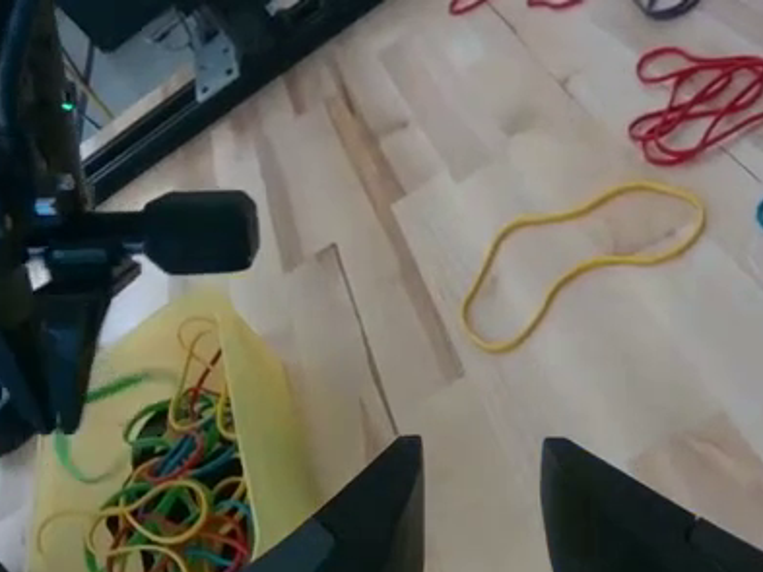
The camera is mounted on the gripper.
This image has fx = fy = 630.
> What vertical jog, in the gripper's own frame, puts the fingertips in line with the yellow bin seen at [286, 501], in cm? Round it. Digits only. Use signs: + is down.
+10
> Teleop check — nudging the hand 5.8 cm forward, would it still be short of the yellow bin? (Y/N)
Y
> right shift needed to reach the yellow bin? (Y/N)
N
